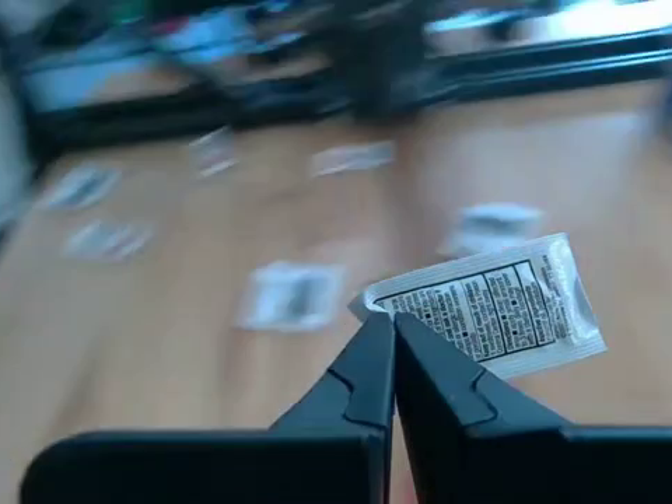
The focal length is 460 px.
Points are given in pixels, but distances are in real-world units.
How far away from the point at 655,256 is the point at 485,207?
0.127m

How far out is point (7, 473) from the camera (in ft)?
0.900

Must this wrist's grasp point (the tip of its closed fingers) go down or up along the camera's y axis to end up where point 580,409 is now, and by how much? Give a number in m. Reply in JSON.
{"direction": "down", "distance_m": 0.072}

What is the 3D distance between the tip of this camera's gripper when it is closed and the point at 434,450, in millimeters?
41

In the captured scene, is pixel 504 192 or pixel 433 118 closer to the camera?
pixel 504 192

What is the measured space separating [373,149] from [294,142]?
0.272 feet

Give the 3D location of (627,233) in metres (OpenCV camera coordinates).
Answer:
(0.222, -0.014, 0.333)

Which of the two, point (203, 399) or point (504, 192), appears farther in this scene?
point (504, 192)

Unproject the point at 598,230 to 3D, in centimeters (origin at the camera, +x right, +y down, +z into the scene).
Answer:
(20.2, -1.7, 33.8)

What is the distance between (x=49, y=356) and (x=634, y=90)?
1.910 feet

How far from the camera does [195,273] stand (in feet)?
1.184

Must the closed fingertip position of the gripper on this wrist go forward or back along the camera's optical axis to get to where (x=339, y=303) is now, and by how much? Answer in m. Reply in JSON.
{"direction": "forward", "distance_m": 0.216}

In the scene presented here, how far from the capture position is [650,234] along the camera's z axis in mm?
329

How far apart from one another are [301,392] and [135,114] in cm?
38.5

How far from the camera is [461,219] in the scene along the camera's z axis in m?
0.364

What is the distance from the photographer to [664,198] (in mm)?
351

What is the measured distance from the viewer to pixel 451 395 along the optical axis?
0.213 feet

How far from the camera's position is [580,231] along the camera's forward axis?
34.0 centimetres

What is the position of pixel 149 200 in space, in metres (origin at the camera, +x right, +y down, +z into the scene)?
(-0.174, -0.048, 0.429)

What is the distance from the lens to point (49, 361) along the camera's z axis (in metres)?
0.323

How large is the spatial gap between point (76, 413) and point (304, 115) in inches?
13.50

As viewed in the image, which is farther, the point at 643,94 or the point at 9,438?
the point at 643,94

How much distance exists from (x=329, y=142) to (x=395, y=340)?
391 millimetres

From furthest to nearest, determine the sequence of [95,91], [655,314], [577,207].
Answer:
[95,91]
[577,207]
[655,314]

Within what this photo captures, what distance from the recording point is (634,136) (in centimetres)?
40.6

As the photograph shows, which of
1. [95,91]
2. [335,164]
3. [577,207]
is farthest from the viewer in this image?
[95,91]

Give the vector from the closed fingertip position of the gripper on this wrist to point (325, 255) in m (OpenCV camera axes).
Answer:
(-0.023, -0.016, 0.248)
